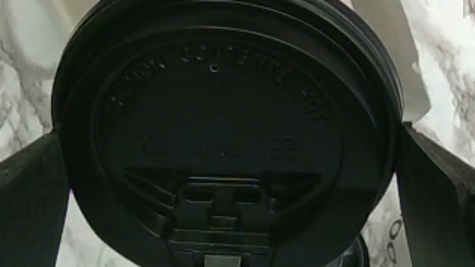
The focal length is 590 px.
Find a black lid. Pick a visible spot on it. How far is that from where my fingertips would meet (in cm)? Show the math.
Where the fingertips would meet: at (233, 148), depth ~ 14.9 cm
Black lid: at (229, 98), depth ~ 13.2 cm
Ahead = object depth - fingertip depth = 13.2 - 14.9 = -1.7 cm
Right of the fingertips ~ 0.0 cm
Down from the fingertips ~ -1.3 cm
Distance = sqrt(ahead**2 + right**2 + down**2) = sqrt((-1.7)**2 + 0.0**2 + (-1.3)**2) = 2.1 cm
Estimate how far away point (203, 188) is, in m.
0.14
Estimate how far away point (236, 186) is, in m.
0.14
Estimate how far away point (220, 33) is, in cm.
12.5
